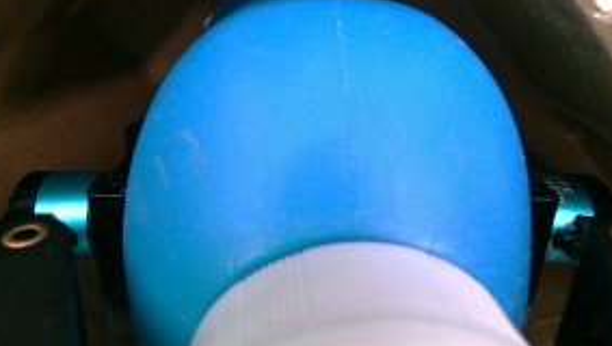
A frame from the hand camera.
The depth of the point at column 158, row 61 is 20.3 centimetres.
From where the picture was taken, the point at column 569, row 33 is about 5.9 centimetres away.
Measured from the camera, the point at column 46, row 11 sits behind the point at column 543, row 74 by 6.8 centimetres.
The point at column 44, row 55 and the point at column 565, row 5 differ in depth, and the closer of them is the point at column 565, row 5.
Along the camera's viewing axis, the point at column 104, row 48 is 18.7 centimetres out.
